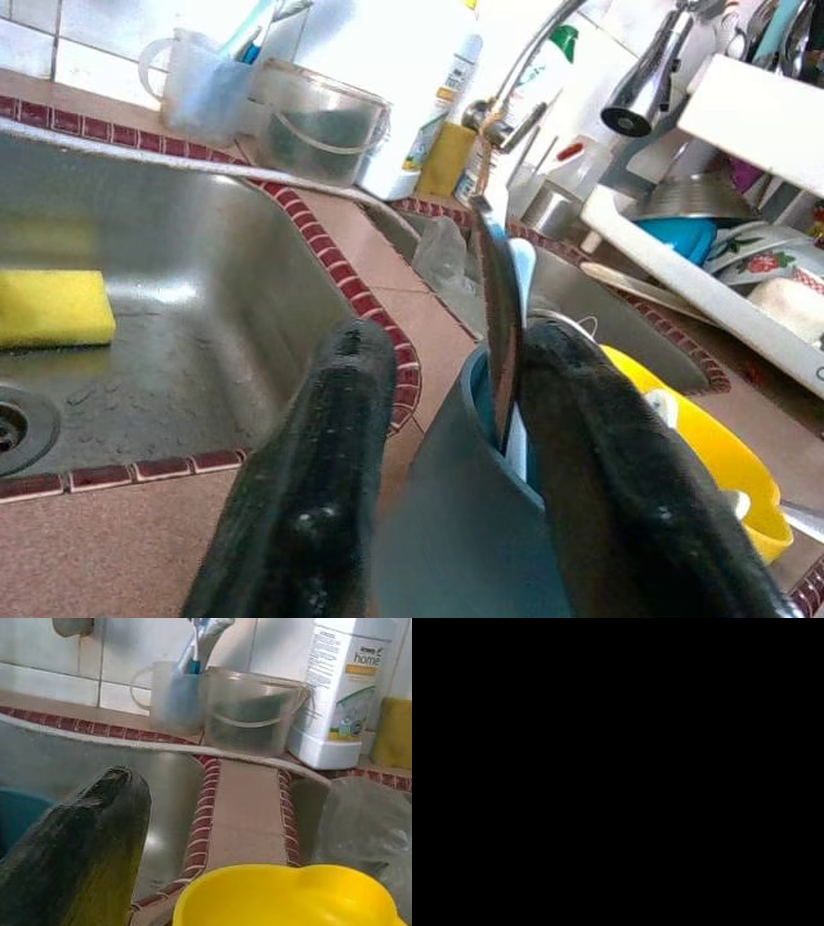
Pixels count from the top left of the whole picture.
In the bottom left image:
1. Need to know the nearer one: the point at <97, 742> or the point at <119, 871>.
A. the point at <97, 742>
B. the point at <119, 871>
B
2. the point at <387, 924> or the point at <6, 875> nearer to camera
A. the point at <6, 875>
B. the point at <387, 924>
A
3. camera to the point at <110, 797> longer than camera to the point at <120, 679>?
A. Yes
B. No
B
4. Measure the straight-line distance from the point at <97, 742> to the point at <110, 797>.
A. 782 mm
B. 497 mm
B
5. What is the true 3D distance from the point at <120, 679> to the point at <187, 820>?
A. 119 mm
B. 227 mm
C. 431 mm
B
